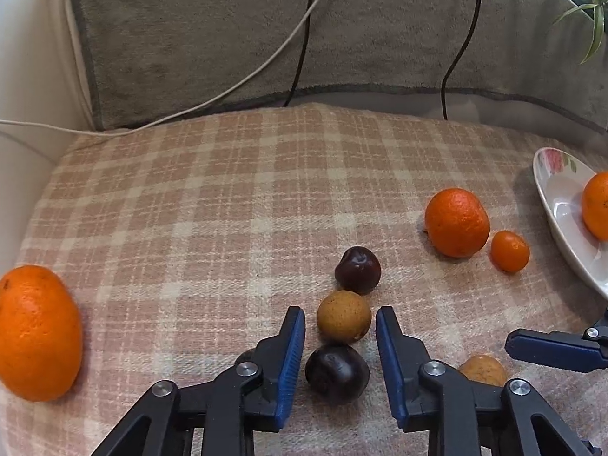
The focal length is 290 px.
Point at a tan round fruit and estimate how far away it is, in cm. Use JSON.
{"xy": [345, 317], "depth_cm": 11.8}
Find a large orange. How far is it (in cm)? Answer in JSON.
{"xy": [456, 220], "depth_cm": 14.5}
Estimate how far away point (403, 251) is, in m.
0.165
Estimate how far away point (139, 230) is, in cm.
14.6
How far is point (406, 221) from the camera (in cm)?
17.7
